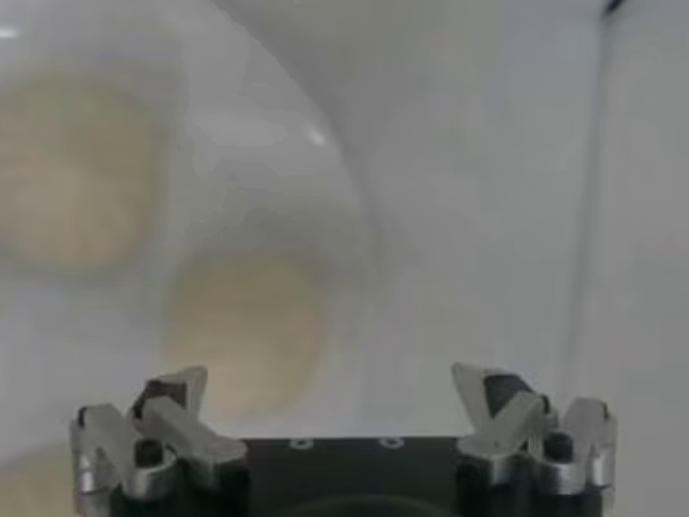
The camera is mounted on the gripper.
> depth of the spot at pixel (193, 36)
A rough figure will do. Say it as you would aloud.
thirty centimetres
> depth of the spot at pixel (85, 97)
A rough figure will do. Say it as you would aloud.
twenty-seven centimetres
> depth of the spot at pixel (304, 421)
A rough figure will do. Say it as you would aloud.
thirty-four centimetres
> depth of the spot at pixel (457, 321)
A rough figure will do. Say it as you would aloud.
forty centimetres
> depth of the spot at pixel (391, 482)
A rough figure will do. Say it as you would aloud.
fifteen centimetres
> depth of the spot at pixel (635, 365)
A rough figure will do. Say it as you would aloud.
forty-one centimetres
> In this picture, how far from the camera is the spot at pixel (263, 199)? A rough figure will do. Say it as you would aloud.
thirty-two centimetres
